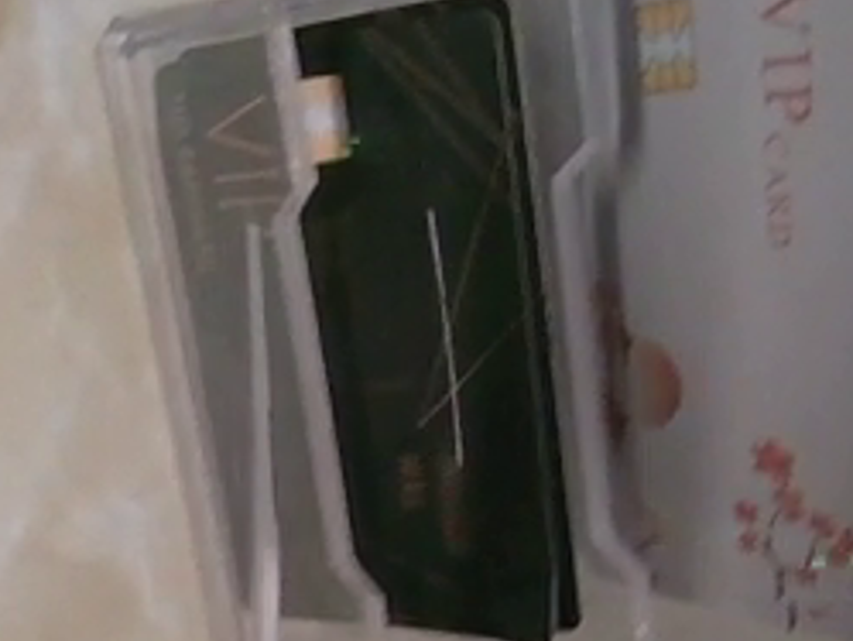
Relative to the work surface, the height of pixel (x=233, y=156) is 2 cm.
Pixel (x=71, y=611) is 0 cm above the work surface.
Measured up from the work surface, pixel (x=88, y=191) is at 0 cm.
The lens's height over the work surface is 21 cm.
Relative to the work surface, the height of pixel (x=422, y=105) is 4 cm.
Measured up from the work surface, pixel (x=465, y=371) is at 4 cm.
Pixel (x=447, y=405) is 4 cm above the work surface.
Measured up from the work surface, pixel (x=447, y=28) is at 4 cm.
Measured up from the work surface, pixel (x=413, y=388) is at 4 cm.
